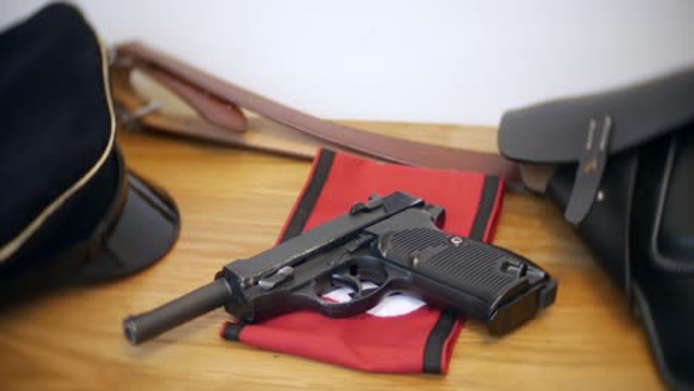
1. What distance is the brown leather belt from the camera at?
Roughly 76.9 centimeters
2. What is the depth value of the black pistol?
Roughly 63.1 centimeters
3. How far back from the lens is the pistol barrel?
Roughly 59.0 centimeters
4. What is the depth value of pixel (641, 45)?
Roughly 73.7 centimeters
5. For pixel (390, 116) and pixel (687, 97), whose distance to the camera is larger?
Pixel (390, 116)
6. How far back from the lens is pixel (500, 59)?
Roughly 76.2 centimeters
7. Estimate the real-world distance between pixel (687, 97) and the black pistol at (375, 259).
Roughly 17.8 centimeters
